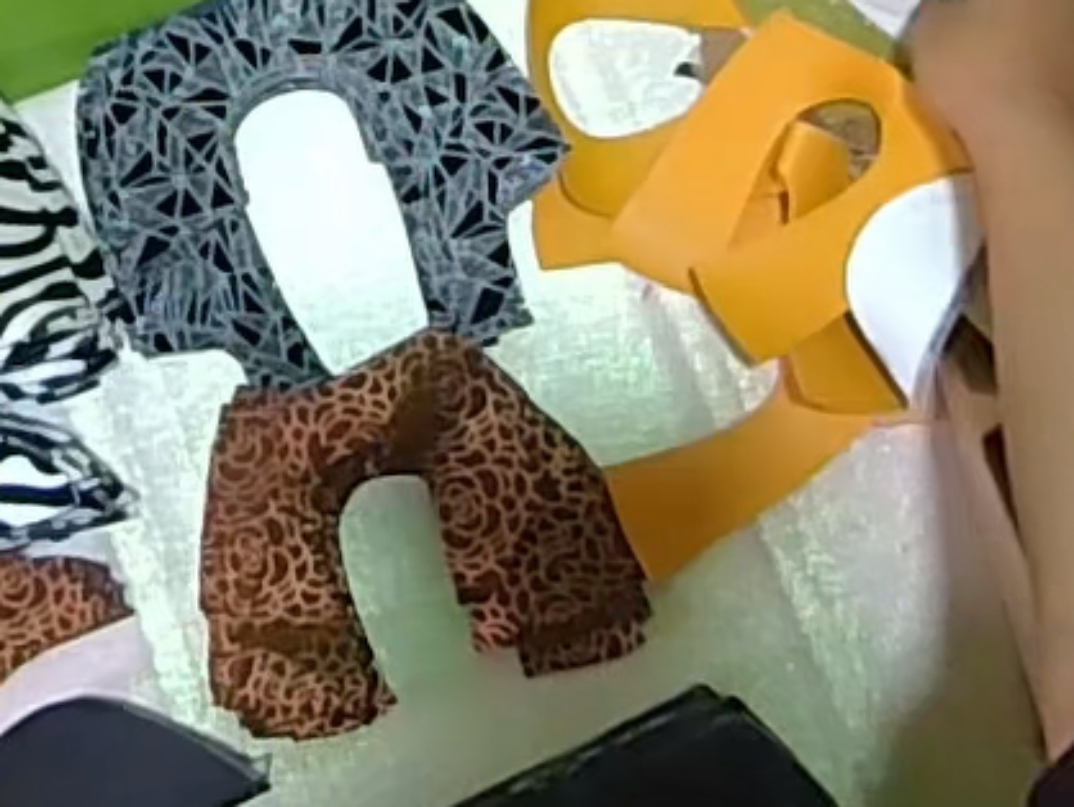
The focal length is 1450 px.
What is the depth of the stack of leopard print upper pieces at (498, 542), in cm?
59.5
